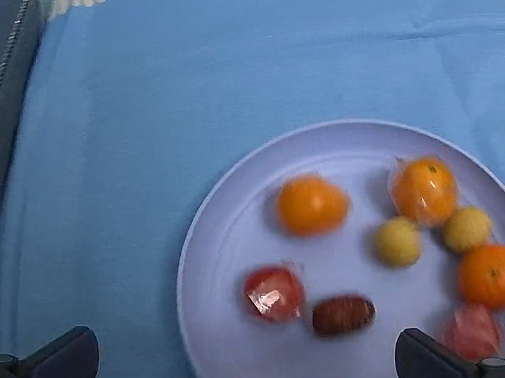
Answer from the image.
[request] What size is the brown date along its longest edge?
[reply] I'd say 3.2 centimetres.
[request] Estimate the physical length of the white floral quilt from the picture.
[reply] This image doesn't seem to have a white floral quilt in it.
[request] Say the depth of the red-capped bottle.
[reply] I can't answer that: there isn't a red-capped bottle in the photo.
